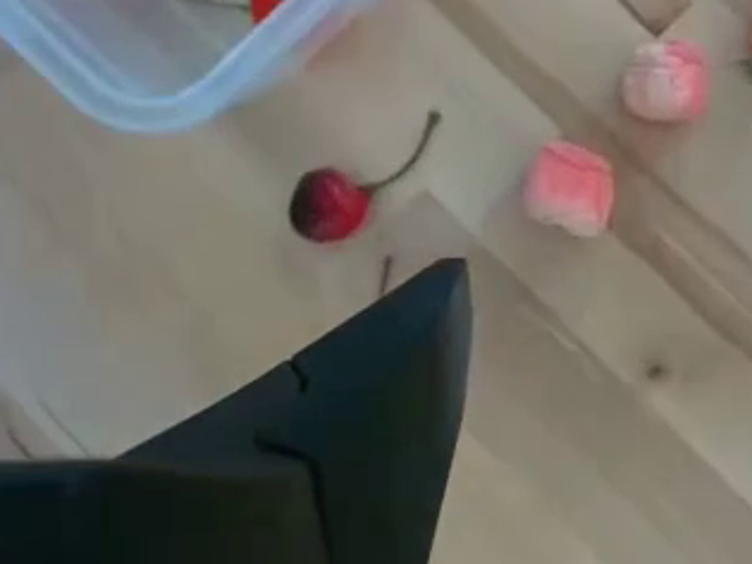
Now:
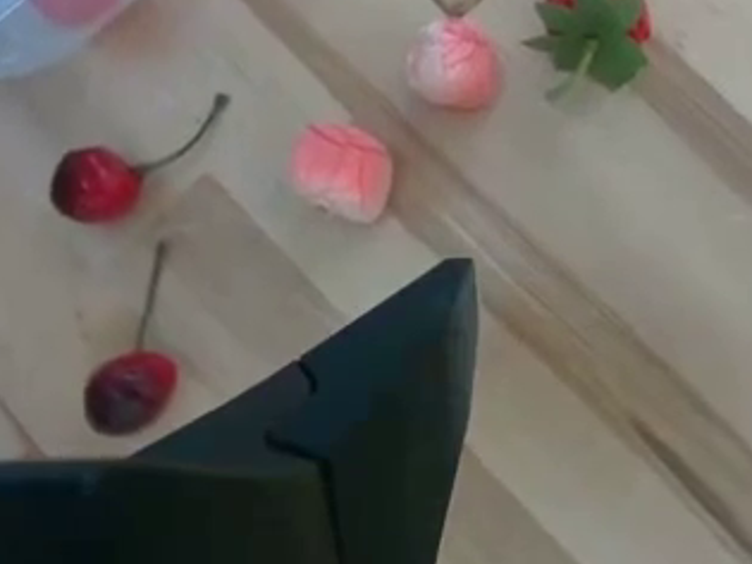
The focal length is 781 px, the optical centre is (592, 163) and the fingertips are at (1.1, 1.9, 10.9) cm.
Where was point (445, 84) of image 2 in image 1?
[672, 106]
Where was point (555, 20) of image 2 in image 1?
out of view
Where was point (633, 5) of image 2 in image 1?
out of view
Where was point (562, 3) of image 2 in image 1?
out of view
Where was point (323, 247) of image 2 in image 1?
[542, 260]
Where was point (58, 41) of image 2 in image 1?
[287, 72]
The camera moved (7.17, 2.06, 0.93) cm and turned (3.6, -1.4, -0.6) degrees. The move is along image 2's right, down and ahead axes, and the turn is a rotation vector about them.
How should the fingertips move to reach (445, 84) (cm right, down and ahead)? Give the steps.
Same point in image 1: (672, 106)
Lens distortion: small
With the camera's turn undone = (672, 106) rotated by (-3.6, 1.4, 0.6) degrees = (691, 156)
Shift in x = 691 − 445 = 246 px
Pixels from centre = 691 − 592 = 99 px
Depth = (focal length × move right − pixels from centre × move ahead) ÷ shift = (781 × 7.17 − 99 × 0.93) ÷ 246 = (5599.77 − 92.07) ÷ 246 = 5507.7 ÷ 246 = 22.4 cm
Right of the camera = (x − centre x) × depth ÷ focal length = (445 − 592) × 22.4 ÷ 781 = -4.2 cm
Down from the camera = (y − centre y) × depth ÷ focal length = (84 − 163) × 22.4 ÷ 781 = -2.3 cm
From the fingertips = (right, down, depth) − fingertips = (-4.2, -2.3, 22.4) − (1.1, 1.9, 10.9) = (-5.3, -4.2, 11.5) cm
Between the fingers? no
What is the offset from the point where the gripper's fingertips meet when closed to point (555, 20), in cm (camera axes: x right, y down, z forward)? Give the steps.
Same point in image 1: out of view, so can't triangulate
Depth ≈ 22.7 cm
Right of the camera = (x − centre x) × depth ÷ focal length = (555 − 592) × 22.7 ÷ 781 = -1.1 cm
Down from the camera = (y − centre y) × depth ÷ focal length = (20 − 163) × 22.7 ÷ 781 = -4.2 cm
From the fingertips = (right, down, depth) − fingertips = (-1.1, -4.2, 22.7) − (1.1, 1.9, 10.9) = (-2.2, -6.1, 11.8) cm
Between the fingers? no
